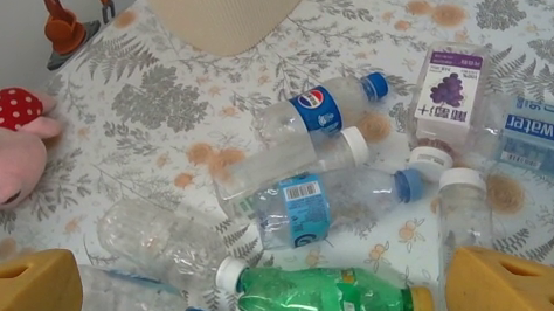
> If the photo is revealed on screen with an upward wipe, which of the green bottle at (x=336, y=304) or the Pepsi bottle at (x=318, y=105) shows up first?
the green bottle
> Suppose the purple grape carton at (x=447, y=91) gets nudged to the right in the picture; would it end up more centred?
no
